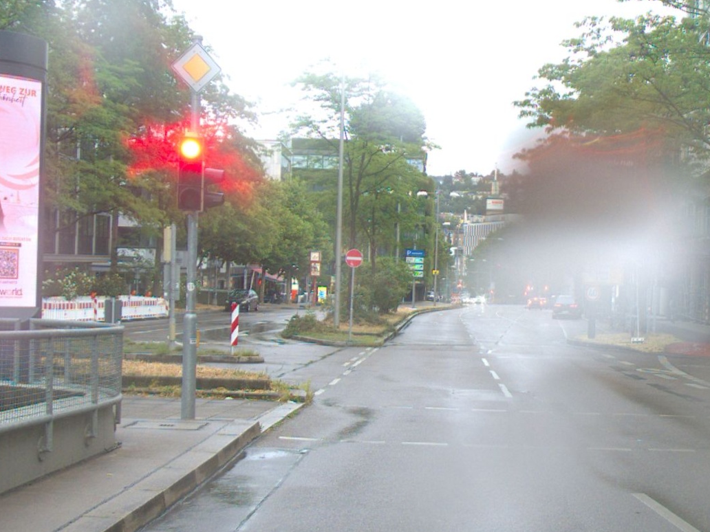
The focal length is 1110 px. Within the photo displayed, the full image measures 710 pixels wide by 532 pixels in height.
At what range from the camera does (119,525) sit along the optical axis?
7109mm

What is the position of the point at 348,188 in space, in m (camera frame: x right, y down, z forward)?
(-0.28, -3.48, 53.14)

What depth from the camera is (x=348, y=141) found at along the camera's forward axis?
162 feet

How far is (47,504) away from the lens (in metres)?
7.63

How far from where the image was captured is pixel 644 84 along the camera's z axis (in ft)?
111

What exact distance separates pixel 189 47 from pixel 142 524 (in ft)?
21.9

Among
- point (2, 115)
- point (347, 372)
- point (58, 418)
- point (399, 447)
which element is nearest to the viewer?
point (58, 418)

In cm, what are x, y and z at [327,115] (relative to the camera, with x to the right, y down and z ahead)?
(-114, -612, 4805)

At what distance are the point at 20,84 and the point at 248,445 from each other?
8144 mm

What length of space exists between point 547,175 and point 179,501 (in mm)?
34321

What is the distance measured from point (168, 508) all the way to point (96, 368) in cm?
178

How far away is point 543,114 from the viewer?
150 ft

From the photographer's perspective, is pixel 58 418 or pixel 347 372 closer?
pixel 58 418

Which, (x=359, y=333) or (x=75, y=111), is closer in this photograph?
(x=359, y=333)

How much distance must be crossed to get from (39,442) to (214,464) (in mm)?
1817

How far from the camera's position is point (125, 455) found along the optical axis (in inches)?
383

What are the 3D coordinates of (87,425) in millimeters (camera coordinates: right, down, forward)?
(-2202, 1271, 9463)

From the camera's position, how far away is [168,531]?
24.6ft

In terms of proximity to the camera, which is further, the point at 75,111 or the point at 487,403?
the point at 75,111

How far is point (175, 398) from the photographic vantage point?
53.9ft

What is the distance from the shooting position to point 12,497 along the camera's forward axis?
7.85 m

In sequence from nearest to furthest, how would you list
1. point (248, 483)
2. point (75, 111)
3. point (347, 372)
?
point (248, 483) → point (347, 372) → point (75, 111)

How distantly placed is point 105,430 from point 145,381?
7.32 meters
